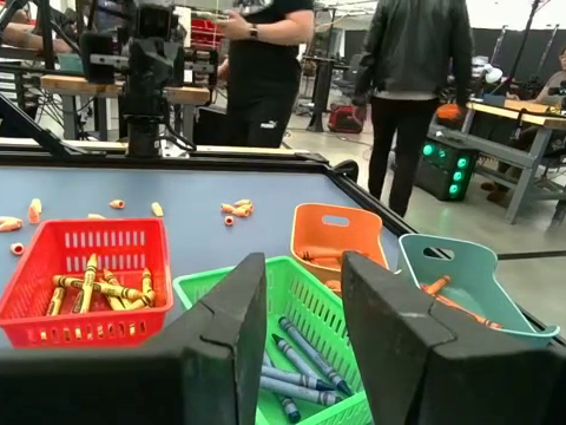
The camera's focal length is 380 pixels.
depth from camera for the spot at (211, 197)
(Unit: metres)
0.62 m
Identify the one closer to the camera: the spot at (144, 228) or the spot at (527, 230).
the spot at (144, 228)
How far is the spot at (144, 228) from the spot at (492, 213)? (Unit: metres)
3.86 m
I want to know how far the spot at (492, 213) is from the camera. (Unit: metres)
3.63 m
Tell me the distance from the viewpoint to the spot at (427, 207). (Unit: metres)
3.57 m
What's the range from the camera to the spot at (550, 224)? (Unit: metres)
3.50 m
Tell me if the spot at (64, 217) is nearer to the camera than 0.61 m. Yes or no?
yes
